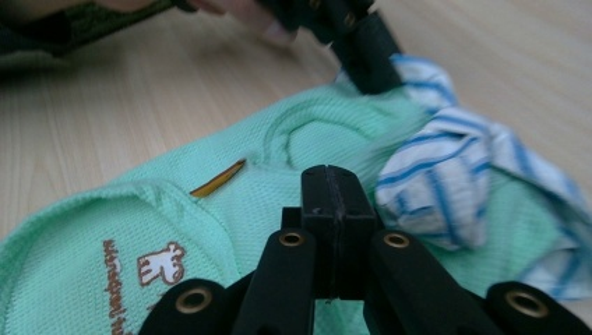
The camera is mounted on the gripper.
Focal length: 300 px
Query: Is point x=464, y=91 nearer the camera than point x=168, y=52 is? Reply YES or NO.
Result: YES.
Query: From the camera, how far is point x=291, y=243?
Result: Somewhere near 7.0 cm.
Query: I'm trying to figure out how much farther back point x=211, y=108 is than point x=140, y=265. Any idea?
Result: Estimated 4.8 cm.
